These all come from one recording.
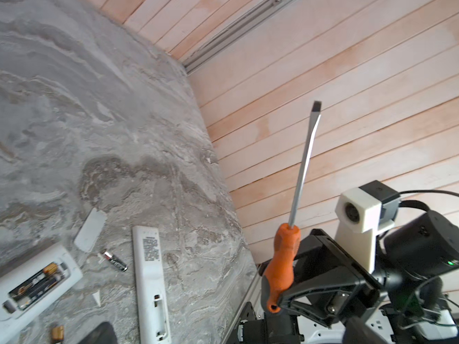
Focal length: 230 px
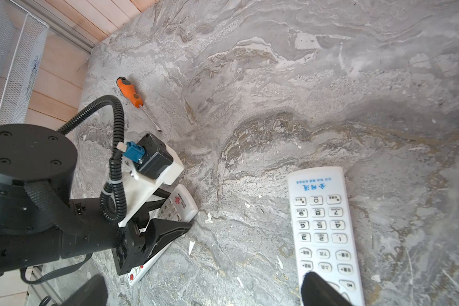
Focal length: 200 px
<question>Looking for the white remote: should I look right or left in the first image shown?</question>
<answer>Left</answer>
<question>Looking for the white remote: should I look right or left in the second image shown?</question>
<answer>Right</answer>
